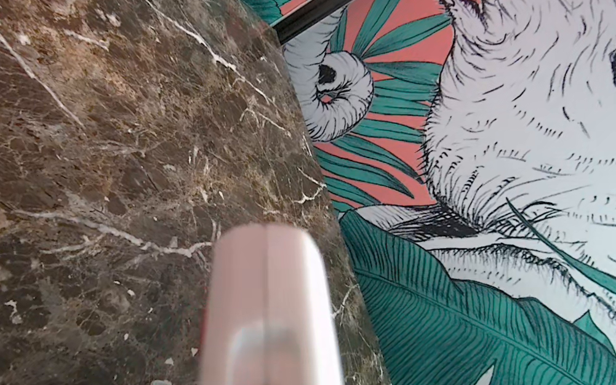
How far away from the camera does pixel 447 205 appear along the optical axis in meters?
0.763

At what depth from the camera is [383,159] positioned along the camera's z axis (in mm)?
808

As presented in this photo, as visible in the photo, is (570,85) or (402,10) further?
(402,10)

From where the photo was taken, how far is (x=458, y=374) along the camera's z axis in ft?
2.430

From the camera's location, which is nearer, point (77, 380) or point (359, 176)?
point (77, 380)

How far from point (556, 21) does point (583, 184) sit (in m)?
0.245

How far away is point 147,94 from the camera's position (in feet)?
1.224

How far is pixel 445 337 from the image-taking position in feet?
2.467

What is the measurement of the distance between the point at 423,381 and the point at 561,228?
1.102 feet

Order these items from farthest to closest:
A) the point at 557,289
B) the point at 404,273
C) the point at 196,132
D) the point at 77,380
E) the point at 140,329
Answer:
the point at 404,273, the point at 557,289, the point at 196,132, the point at 140,329, the point at 77,380

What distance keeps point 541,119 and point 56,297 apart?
734 mm

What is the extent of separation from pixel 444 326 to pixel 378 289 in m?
0.128

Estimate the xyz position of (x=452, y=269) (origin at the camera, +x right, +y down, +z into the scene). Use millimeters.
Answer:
(250, 131, 754)

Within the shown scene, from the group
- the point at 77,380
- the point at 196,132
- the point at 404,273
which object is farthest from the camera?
the point at 404,273

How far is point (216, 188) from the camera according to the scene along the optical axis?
422 millimetres

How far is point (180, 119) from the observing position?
0.406 metres

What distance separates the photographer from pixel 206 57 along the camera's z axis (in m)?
0.506

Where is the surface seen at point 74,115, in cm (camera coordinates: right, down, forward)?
(-16.7, -5.1, 28.6)

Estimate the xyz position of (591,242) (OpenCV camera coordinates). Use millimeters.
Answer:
(433, 76, 683)

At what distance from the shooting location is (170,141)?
379 millimetres

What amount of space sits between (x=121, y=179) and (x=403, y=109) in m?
0.600

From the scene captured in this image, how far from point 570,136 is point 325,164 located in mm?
403
